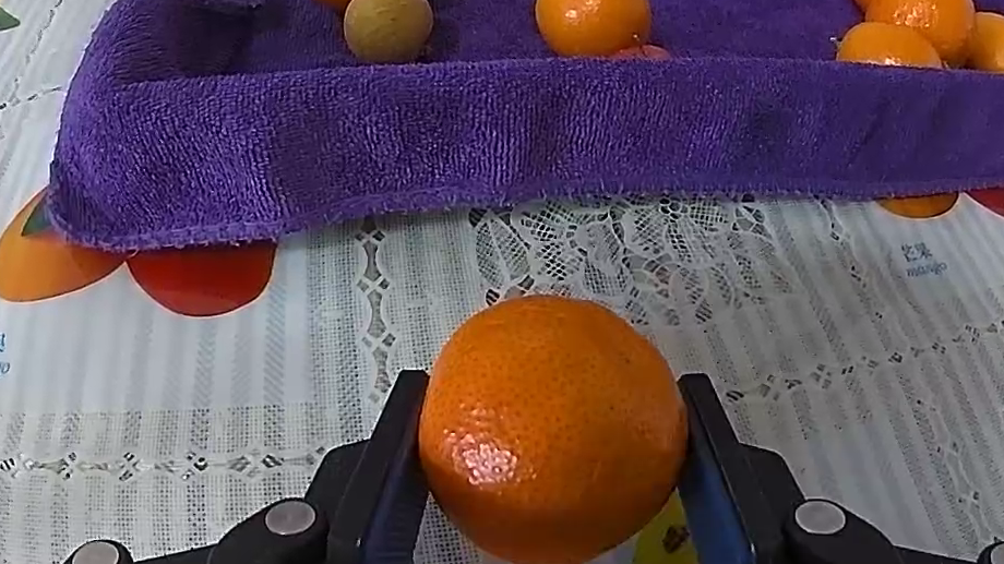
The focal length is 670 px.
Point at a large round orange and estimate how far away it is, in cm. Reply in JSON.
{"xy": [554, 415], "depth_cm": 8.7}
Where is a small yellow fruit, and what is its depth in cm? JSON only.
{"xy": [385, 15], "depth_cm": 16.8}
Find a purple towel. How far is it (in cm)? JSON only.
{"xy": [222, 109], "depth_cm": 12.0}
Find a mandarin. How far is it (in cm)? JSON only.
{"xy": [924, 1], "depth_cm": 19.8}
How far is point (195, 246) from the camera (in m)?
0.140
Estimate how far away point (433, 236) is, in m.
0.153
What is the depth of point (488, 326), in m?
0.099
